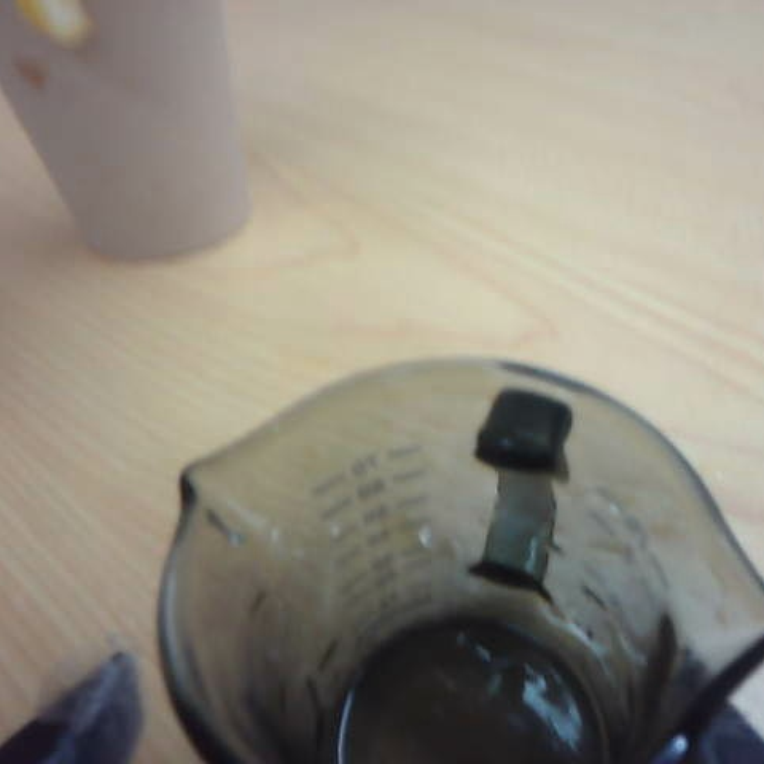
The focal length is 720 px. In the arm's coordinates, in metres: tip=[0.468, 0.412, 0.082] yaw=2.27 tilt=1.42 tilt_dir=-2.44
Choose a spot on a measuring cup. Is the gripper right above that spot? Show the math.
Measuring cup: at (569, 611)
Spot straight below the gripper: (411, 758)
Error right in the picture ≈ 0.026 m
Error up in the picture ≈ 0.023 m
Picture right, in the arm's axes = (cos(yaw), sin(yaw)) = (cos(2.27), sin(2.27)) = (-0.644, 0.765)
Picture up, in the arm's axes = (-sin(yaw), cos(yaw)) = (-0.765, -0.644)
Move = error right · picture right + error up · picture up = 0.026 · (-0.644, 0.765) + 0.023 · (-0.765, -0.644) = (-0.034, 0.005) m
Target = tip + move = (0.468, 0.412) + (-0.034, 0.005) = (0.434, 0.417) m
Distance to move = √((-0.034)² + 0.005²) = 0.034 m
Lined up (within 0.02 m)? 0.034 ≥ 0.02, so no
